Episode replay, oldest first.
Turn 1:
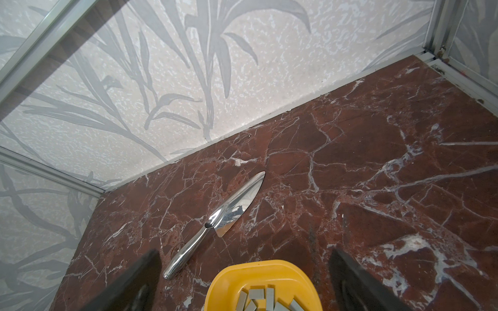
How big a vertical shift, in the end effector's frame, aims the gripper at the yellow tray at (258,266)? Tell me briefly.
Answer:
Just 157 mm down.
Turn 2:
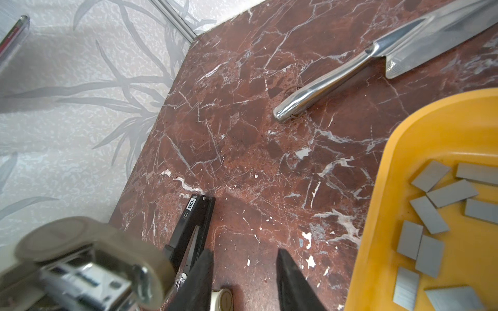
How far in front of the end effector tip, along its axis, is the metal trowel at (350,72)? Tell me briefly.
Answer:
Something like 175 mm.
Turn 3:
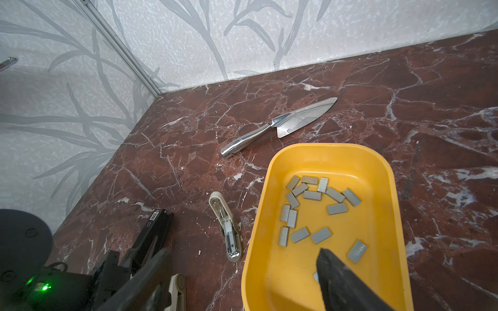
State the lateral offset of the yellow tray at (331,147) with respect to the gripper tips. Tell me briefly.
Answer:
Should be 144 mm to the right.
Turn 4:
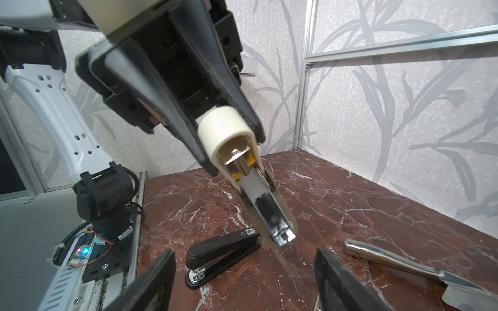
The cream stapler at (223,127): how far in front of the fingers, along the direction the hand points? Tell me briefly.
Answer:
That'd be 8 mm.
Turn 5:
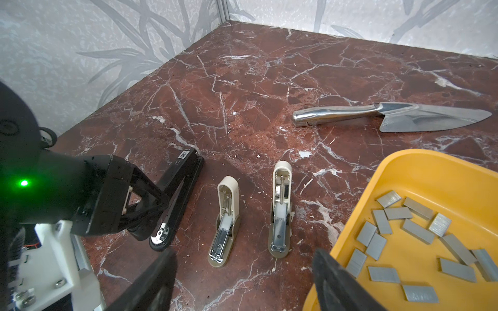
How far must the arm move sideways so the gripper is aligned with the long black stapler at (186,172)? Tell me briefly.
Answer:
Close to 89 mm to the left.
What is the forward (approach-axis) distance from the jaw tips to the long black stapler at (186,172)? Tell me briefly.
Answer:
I'd say 184 mm.
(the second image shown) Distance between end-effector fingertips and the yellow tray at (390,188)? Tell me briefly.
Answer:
It measures 131 mm.
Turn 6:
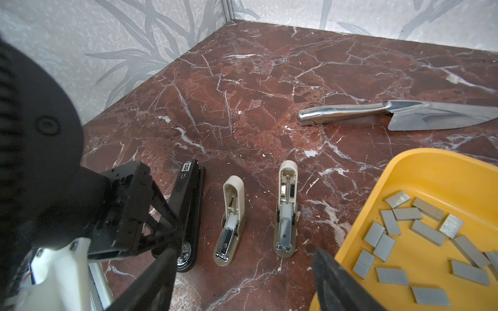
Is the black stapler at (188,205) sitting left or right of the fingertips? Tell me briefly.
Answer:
From what I can see, left.
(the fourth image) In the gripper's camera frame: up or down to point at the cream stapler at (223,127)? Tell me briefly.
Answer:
I'd say up.
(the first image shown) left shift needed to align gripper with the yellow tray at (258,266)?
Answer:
Nope.
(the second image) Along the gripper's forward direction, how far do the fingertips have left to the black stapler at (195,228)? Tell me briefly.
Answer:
Looks like 148 mm.
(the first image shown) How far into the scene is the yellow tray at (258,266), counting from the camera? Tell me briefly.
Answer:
It's about 251 mm away.
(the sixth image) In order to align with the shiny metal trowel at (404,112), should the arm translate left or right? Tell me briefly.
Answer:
It's right for the shiny metal trowel at (404,112).
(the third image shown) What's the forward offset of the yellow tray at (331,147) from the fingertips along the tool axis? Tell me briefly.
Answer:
192 mm from the fingertips.
